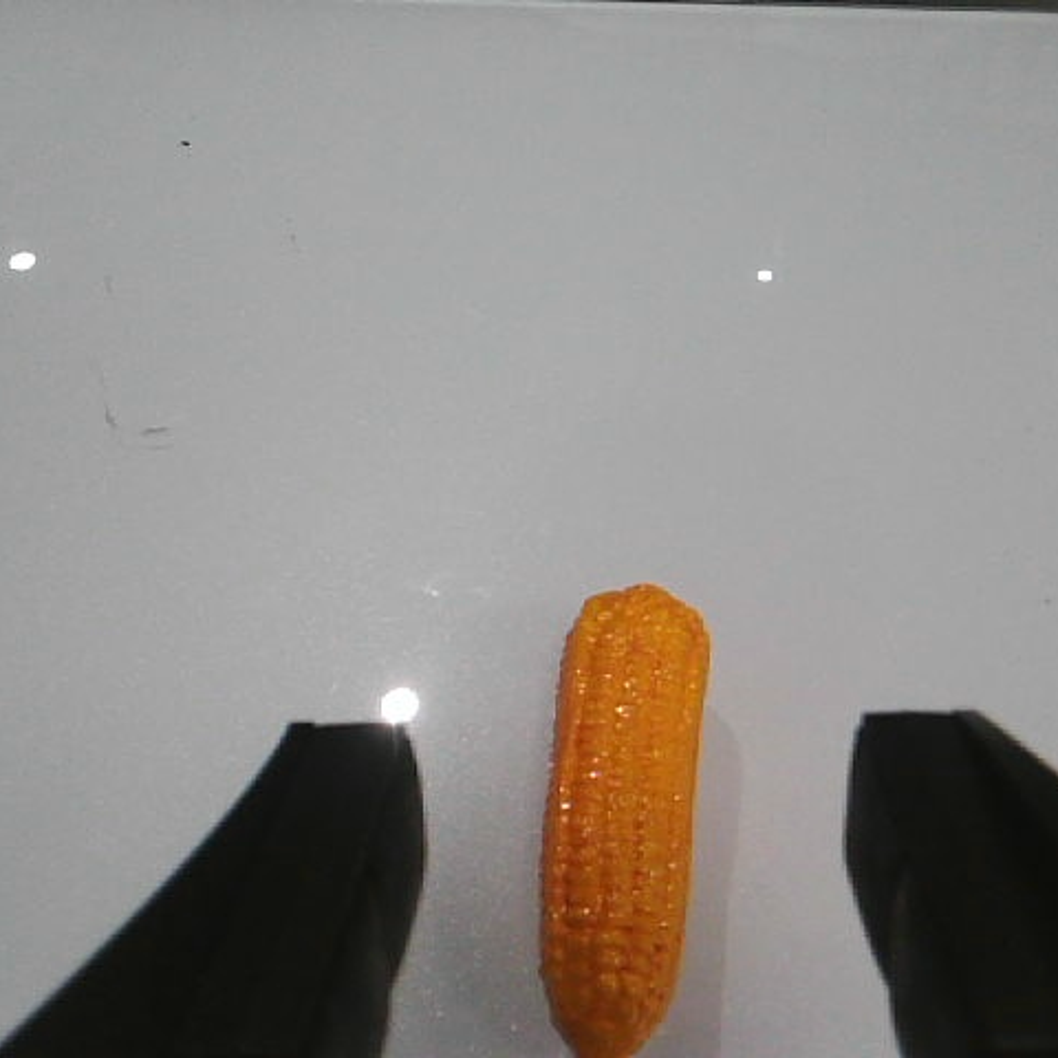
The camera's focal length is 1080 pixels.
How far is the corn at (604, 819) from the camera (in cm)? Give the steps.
True size: about 3.9 cm
Endpoints: (548, 815), (690, 827)
Size in the image = sqrt((690 - 548)^2 + (827 - 815)^2) = 143 px
Depth = focal length * true size / size in the image = 1080 * 3.9 / 143 = 29.5 cm
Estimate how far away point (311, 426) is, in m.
0.440
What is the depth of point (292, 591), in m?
0.387
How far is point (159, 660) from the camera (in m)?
0.368
